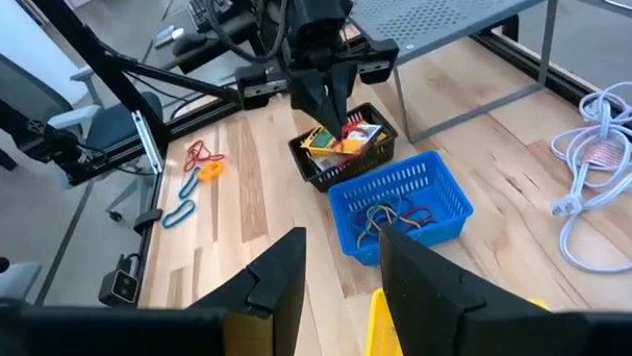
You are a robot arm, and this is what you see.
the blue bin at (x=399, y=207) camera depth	46.8 cm
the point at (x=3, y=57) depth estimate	167.6 cm
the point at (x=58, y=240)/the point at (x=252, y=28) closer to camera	The point at (x=252, y=28)
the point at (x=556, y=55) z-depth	183.9 cm
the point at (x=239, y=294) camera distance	6.2 cm
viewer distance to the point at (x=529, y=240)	38.6 cm
